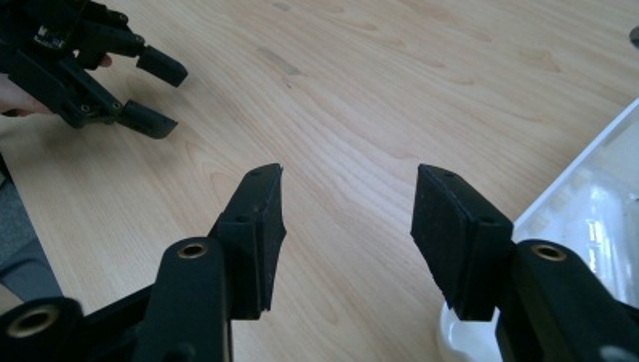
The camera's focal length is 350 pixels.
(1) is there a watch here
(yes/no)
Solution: No
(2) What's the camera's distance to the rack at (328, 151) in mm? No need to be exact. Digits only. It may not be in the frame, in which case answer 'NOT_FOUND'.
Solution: NOT_FOUND
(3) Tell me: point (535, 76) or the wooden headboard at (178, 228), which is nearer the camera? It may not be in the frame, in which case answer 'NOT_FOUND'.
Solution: NOT_FOUND
